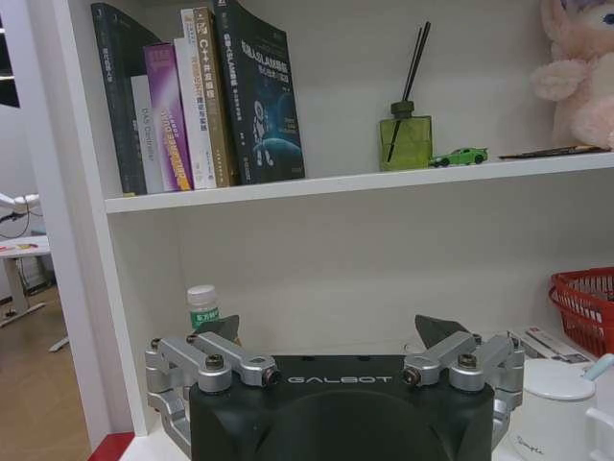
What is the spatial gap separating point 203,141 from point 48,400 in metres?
2.266

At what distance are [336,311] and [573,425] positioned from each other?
1.392 ft

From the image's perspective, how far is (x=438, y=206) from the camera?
71.8 cm

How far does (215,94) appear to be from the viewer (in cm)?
50.1

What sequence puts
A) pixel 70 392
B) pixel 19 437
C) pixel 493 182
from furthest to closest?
pixel 70 392 > pixel 19 437 > pixel 493 182

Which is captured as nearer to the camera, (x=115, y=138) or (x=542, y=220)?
(x=115, y=138)

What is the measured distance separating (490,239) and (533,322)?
7.60 inches

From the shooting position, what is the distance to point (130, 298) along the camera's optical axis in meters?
0.530

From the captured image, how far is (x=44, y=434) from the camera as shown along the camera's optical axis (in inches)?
70.39

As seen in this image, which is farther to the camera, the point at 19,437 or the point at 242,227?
the point at 19,437

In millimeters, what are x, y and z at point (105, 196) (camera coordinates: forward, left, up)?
(490, 265, 52)

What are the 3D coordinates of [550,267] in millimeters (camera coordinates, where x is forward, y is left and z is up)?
(736, -472, -60)

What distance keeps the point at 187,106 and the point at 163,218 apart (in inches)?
9.01

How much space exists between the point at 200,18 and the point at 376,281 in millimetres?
527

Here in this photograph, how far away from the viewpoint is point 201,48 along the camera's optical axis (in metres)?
0.493

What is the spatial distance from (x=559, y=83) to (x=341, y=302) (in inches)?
20.36

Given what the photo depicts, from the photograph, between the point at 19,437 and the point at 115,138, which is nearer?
the point at 115,138

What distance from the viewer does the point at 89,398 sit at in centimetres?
72.3

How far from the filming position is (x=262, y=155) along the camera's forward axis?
0.551m

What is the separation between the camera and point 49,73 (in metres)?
0.690

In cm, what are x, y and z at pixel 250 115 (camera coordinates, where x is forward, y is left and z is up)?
(52.7, 8.1, 16.8)

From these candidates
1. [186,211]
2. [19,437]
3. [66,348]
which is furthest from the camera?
[66,348]

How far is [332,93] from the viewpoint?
68.4cm
